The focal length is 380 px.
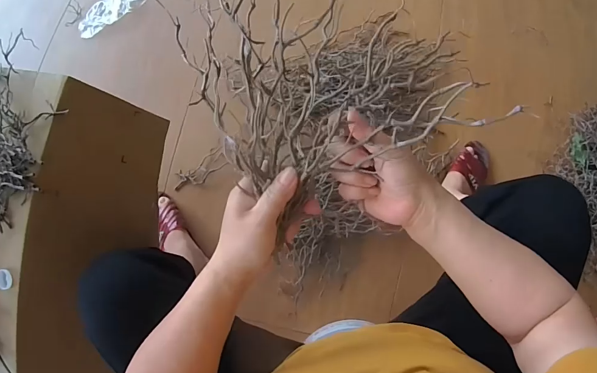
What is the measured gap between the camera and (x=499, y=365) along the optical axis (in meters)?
0.37

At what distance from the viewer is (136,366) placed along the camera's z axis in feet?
1.09

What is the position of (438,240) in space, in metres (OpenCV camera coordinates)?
(0.140, 0.055, 0.357)

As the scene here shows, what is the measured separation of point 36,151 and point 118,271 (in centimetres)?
23.7

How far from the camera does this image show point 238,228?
1.154 feet

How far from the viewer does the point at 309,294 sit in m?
0.82

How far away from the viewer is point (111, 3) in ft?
3.12

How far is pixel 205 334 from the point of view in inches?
13.64

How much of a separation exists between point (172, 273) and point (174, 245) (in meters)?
0.38

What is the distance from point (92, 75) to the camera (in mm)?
937

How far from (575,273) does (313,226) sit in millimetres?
537

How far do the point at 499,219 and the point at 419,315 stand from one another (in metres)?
0.18

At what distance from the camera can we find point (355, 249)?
83.1 centimetres

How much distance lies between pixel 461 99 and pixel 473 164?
187mm

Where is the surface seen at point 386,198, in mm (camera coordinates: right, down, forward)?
(88, 12, 367)

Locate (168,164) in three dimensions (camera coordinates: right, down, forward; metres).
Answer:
(-0.323, -0.055, 0.888)

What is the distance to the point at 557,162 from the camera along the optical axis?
0.82m
